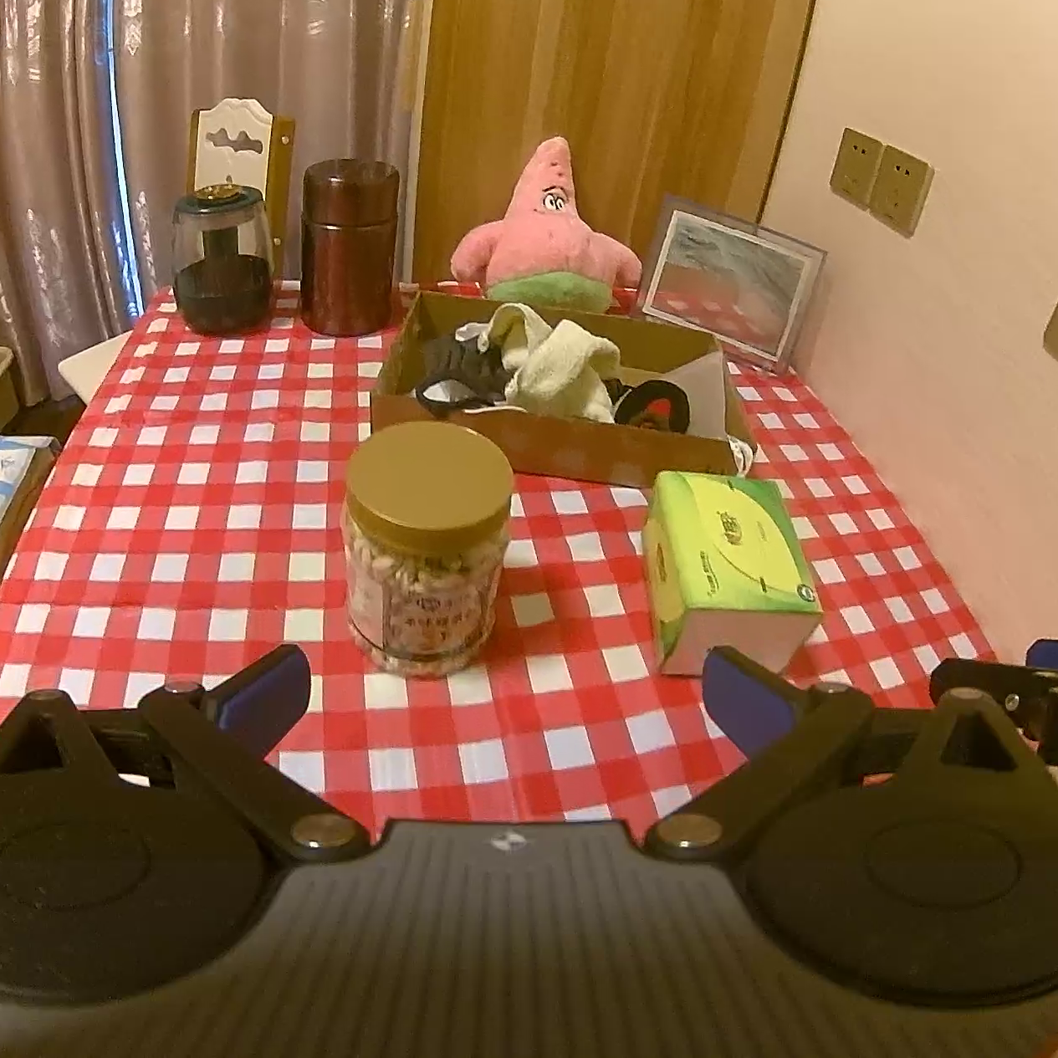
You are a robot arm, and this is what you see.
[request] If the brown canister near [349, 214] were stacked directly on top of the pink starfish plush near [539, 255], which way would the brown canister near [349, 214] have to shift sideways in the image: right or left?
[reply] Right
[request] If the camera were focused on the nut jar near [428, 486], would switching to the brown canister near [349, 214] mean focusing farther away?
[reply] Yes
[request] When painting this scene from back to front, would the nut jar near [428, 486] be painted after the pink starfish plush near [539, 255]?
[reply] Yes
